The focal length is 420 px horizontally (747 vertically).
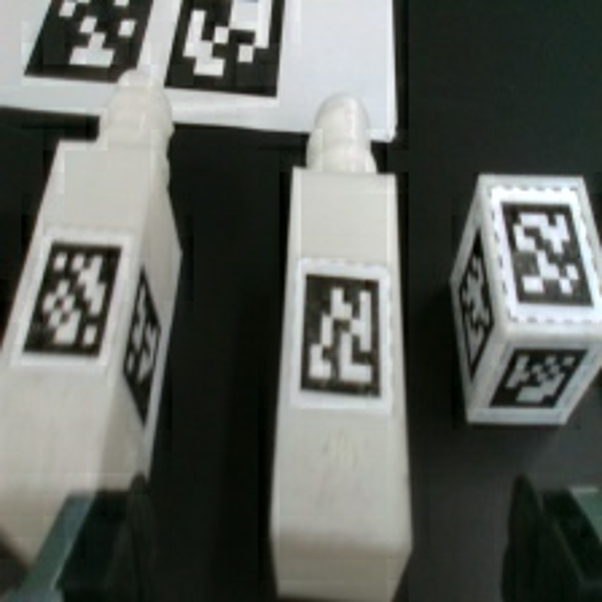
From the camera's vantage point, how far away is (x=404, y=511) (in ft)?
0.312

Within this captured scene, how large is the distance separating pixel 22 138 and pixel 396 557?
16.8 cm

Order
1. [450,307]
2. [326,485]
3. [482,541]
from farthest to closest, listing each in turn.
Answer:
1. [450,307]
2. [482,541]
3. [326,485]

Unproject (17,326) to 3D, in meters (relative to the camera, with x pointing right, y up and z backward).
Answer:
(-0.074, -0.004, -0.110)

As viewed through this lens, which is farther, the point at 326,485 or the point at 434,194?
the point at 434,194

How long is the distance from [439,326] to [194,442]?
82 millimetres

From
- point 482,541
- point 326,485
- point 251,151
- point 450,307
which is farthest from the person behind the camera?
point 251,151

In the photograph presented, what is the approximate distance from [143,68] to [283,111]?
0.062 meters

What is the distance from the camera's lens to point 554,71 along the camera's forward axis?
0.184 meters

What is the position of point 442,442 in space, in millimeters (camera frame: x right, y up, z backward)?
(42, -25, -130)

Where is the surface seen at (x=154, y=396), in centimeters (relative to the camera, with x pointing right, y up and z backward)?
(-4.6, -1.7, -13.1)

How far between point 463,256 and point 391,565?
0.065 m

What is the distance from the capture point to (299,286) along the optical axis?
0.113 meters

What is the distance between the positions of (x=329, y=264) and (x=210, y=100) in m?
0.087

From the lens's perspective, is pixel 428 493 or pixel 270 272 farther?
pixel 270 272

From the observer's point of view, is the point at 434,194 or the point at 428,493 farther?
the point at 434,194

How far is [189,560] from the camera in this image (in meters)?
0.119

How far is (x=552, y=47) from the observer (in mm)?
189

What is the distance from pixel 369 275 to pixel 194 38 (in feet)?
0.387

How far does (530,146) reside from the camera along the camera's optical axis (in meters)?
0.170

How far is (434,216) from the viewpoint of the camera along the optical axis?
158 mm

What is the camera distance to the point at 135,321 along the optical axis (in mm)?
117

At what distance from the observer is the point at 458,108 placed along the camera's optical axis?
6.95 inches
